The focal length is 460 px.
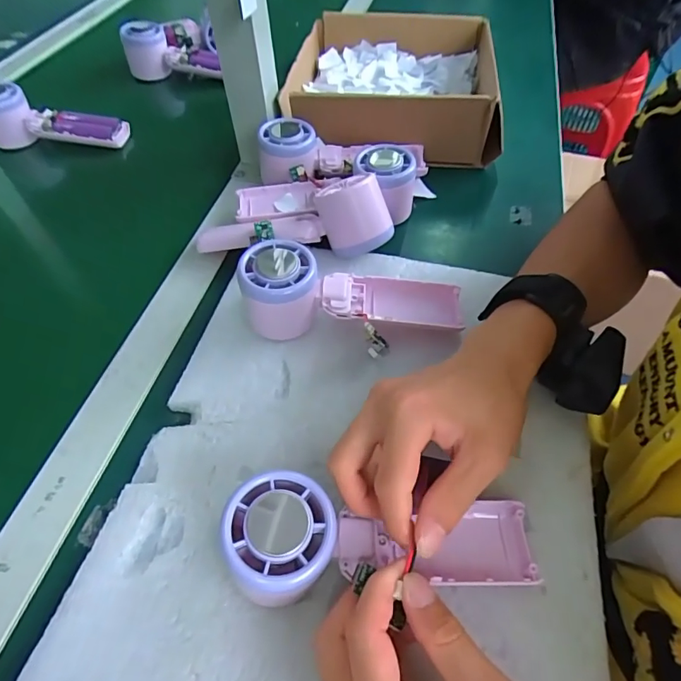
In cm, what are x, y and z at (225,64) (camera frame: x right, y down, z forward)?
(-10.6, -25.7, 43.1)

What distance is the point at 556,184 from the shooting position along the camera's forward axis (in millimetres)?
499

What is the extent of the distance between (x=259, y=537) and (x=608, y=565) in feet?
0.80

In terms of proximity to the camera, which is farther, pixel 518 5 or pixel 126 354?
pixel 518 5

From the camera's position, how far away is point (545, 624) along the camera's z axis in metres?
0.24

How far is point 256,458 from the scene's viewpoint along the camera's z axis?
29.9cm

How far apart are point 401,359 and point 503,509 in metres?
0.12

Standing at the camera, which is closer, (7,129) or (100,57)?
(7,129)

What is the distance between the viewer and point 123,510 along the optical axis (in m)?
0.28

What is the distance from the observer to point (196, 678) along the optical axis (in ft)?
0.76

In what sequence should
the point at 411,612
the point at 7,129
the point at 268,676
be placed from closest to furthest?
the point at 411,612
the point at 268,676
the point at 7,129

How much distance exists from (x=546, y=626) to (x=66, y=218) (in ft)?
2.29

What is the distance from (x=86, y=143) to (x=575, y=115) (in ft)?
5.29

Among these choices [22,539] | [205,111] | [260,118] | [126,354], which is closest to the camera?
[22,539]

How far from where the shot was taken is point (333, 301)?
0.34 m

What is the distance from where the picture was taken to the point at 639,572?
0.27m

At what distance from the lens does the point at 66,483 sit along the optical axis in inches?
11.84

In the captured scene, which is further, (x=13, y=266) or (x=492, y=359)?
(x=13, y=266)

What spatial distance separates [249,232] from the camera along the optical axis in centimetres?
39.1

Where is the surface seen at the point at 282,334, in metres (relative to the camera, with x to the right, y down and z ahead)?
(-0.045, -0.005, 0.355)

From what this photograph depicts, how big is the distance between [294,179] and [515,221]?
0.21m

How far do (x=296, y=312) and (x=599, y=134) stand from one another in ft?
5.54

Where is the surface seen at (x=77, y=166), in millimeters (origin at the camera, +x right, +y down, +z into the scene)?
(-319, -211, 564)
